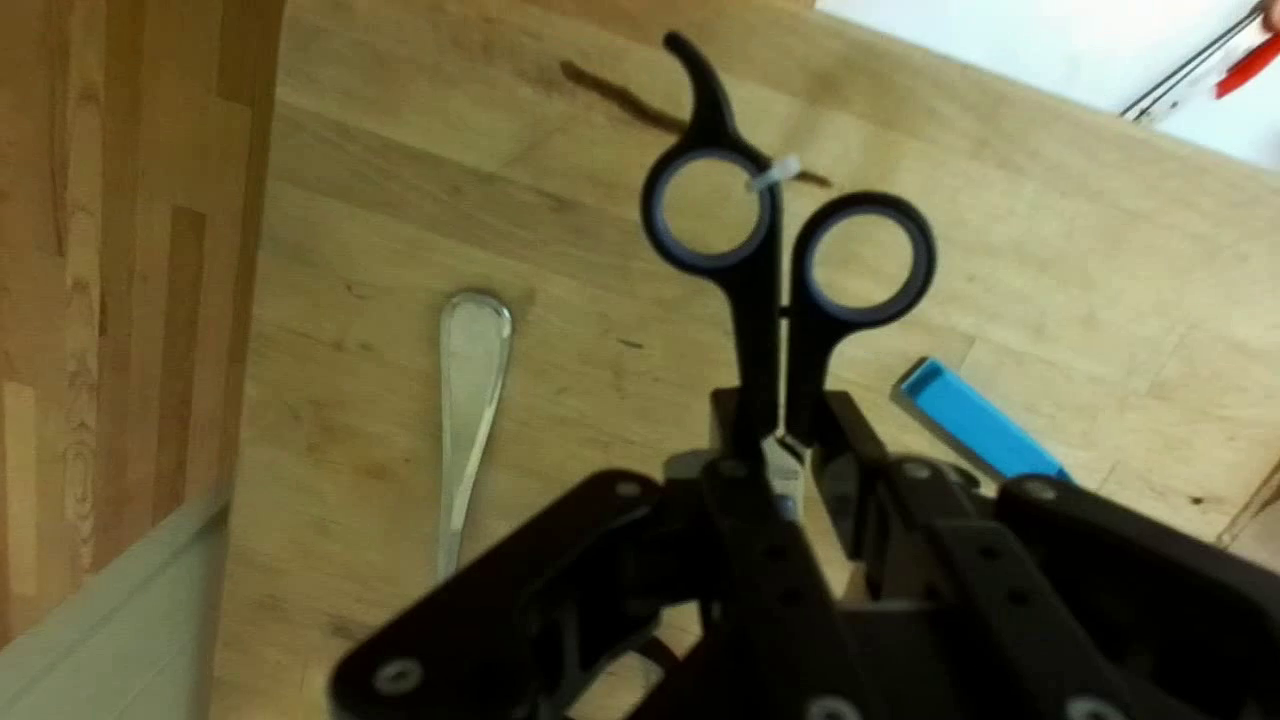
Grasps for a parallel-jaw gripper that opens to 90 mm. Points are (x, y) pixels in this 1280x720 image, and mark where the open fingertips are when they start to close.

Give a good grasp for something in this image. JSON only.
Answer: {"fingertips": [[934, 453], [1015, 380]]}

